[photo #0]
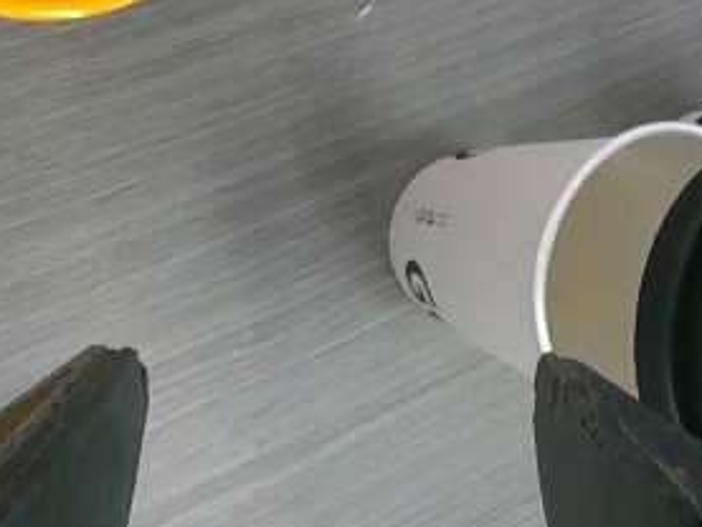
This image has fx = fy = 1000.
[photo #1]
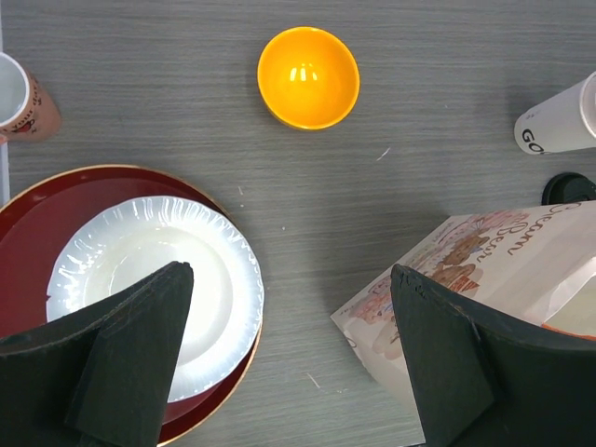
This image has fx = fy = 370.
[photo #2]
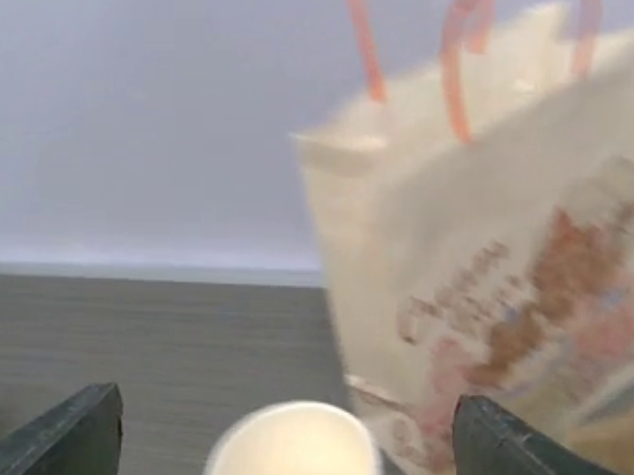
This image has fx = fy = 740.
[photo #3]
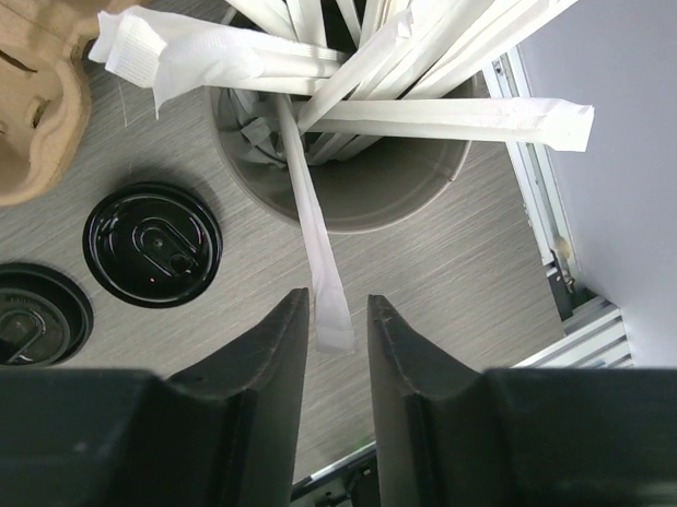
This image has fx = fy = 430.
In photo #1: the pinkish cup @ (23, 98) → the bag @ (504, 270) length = 17.1 inches
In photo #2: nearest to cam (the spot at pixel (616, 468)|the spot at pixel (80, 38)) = The spot at pixel (616, 468)
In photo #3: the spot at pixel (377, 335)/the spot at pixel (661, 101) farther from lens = The spot at pixel (661, 101)
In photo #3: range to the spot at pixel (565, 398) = 1.3 inches
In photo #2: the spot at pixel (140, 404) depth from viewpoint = 25.3 inches
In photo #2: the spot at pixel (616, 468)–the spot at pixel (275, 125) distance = 15.3 inches
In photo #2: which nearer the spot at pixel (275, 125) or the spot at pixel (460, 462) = The spot at pixel (460, 462)
